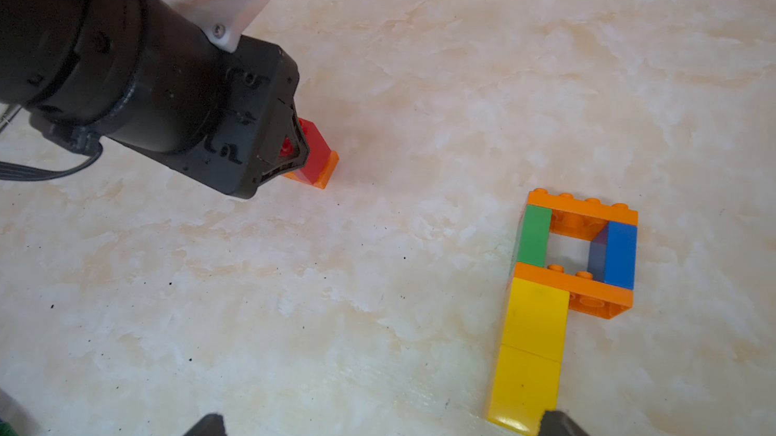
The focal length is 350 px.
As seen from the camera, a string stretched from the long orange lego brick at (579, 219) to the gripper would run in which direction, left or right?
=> left
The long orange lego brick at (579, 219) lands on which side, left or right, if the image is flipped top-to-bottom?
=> right
